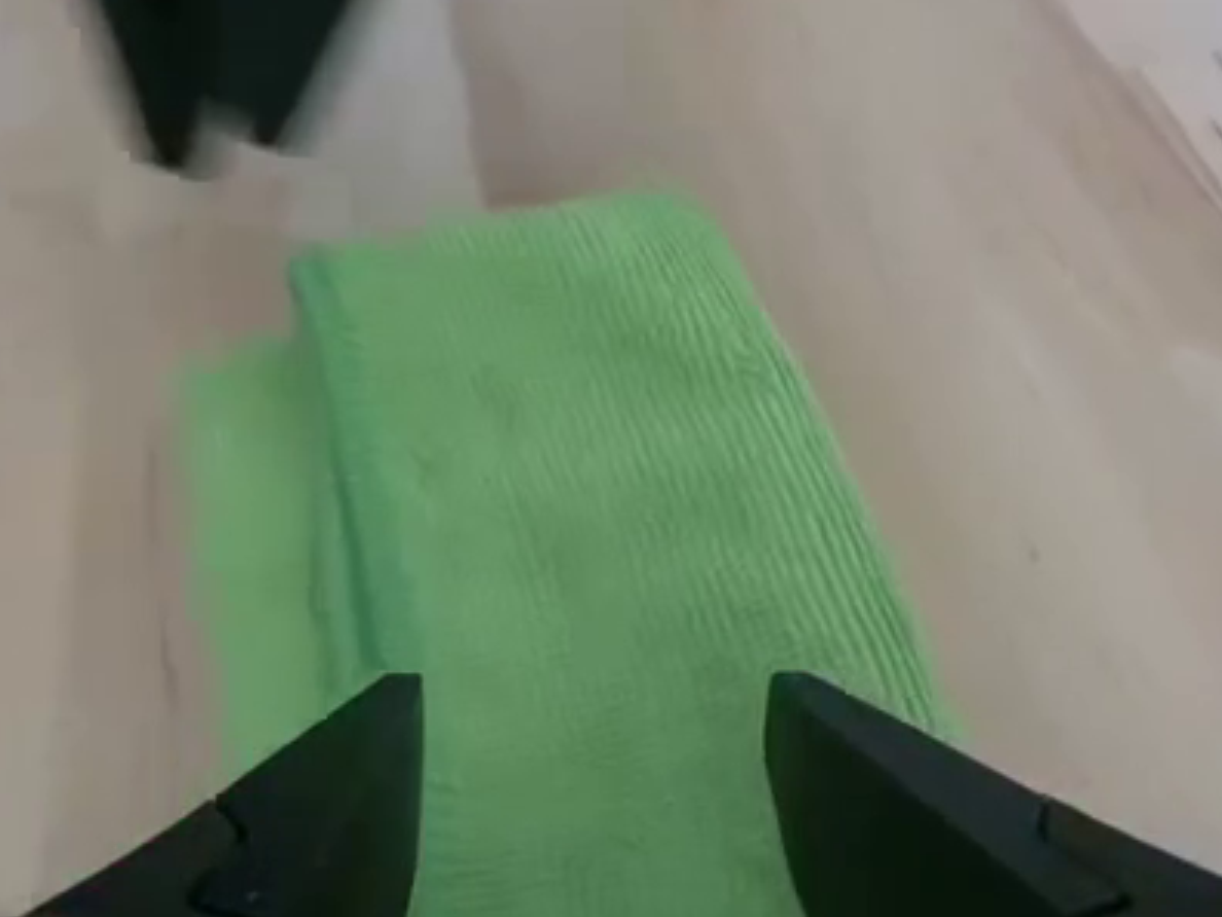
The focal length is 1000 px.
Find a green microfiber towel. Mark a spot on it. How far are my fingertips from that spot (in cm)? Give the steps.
Where the fingertips would meet: pixel (618, 709), depth: about 10.9 cm
Green microfiber towel: pixel (529, 507), depth: about 17.5 cm
Ahead = object depth - fingertip depth = 17.5 - 10.9 = 6.6 cm
Right of the fingertips: about -0.9 cm
Down from the fingertips: about -2.4 cm
Distance = sqrt(ahead^2 + right^2 + down^2) = sqrt(6.6^2 + (-0.9)^2 + (-2.4)^2) = 7.1 cm
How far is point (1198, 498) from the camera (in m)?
0.162
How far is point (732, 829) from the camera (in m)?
0.144
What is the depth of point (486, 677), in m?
0.160
